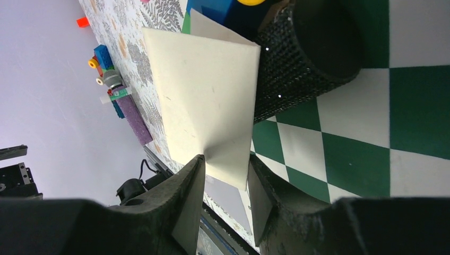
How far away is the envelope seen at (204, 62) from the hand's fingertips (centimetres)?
about 6.6 cm
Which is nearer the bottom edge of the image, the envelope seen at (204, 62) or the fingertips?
the fingertips
